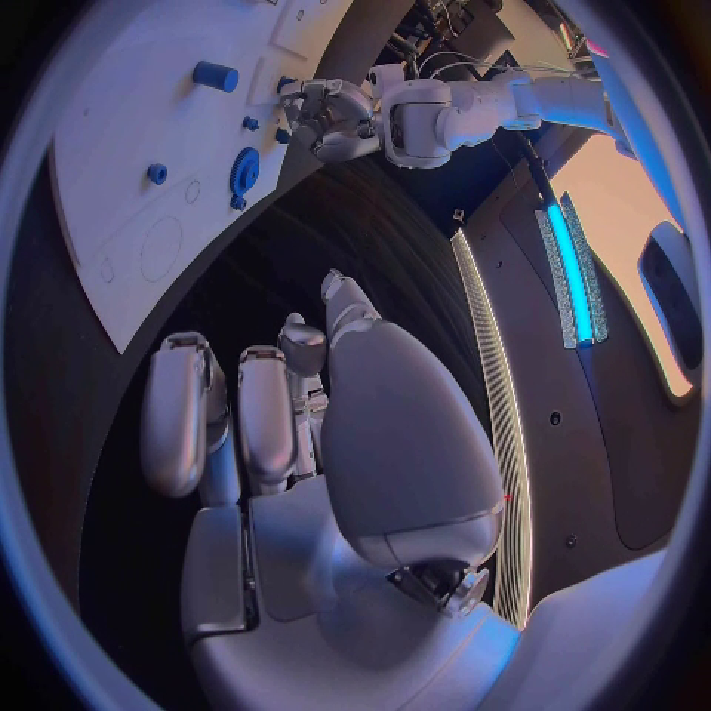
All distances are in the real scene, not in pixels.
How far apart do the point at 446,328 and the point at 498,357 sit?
25.03 inches

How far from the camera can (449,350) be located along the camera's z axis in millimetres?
1156

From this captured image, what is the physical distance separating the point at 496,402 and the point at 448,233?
2.590 meters

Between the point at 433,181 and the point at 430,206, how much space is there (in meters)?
0.333

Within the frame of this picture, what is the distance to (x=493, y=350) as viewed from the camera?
4.856ft

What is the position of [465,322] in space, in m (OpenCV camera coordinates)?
(1.041, -0.240, 1.618)

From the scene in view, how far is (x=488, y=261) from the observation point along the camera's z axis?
6.463 ft

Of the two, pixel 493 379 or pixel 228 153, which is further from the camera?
pixel 493 379

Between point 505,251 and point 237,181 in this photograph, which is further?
point 505,251

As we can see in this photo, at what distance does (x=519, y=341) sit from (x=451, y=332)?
70.0 centimetres

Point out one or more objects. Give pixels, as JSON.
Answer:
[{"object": "board", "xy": [134, 134]}]

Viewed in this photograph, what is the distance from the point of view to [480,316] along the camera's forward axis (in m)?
1.765

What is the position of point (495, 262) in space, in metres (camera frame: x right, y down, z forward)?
(1.670, -0.853, 1.853)

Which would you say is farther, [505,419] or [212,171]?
[505,419]

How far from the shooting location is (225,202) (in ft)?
0.768

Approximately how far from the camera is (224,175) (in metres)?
0.195

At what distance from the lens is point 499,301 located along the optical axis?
1636 mm

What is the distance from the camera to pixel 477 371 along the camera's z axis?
136.8 cm
